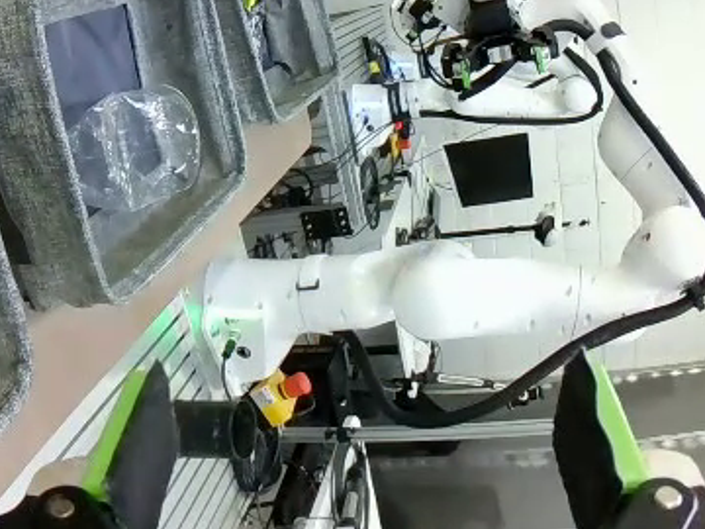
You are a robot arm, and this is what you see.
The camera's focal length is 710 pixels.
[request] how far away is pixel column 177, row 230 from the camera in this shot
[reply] 57.6 cm
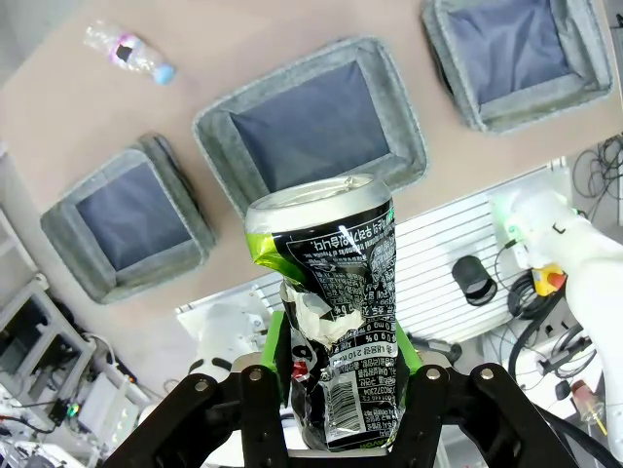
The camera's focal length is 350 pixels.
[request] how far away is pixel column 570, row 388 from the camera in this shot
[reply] 93.0 cm
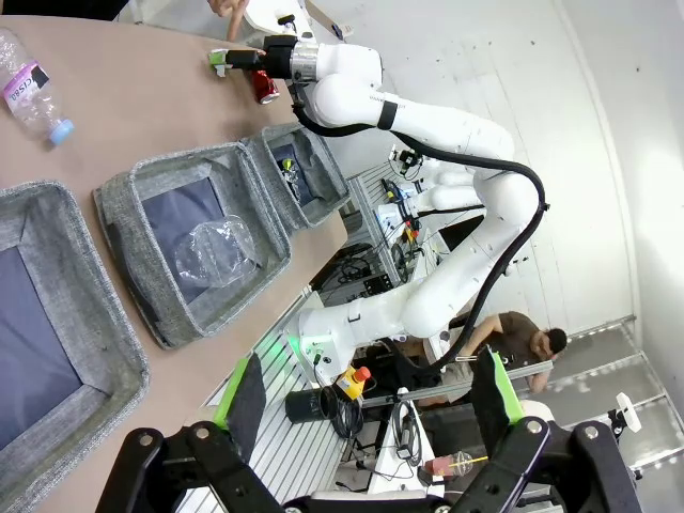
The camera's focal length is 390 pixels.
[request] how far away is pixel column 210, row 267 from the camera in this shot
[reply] 52.7 cm
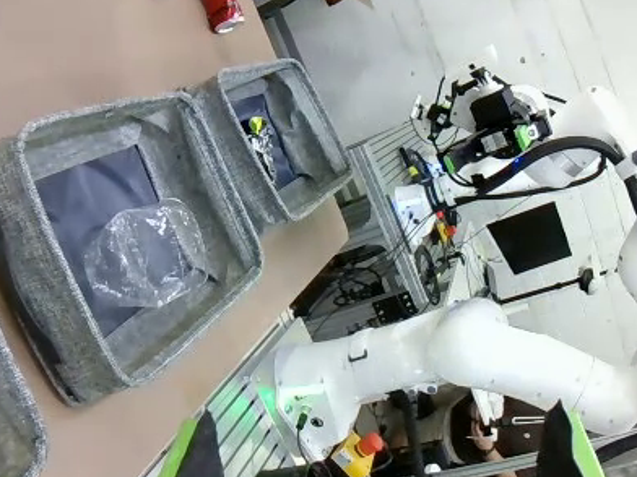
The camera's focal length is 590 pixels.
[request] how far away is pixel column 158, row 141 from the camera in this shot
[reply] 64.7 cm
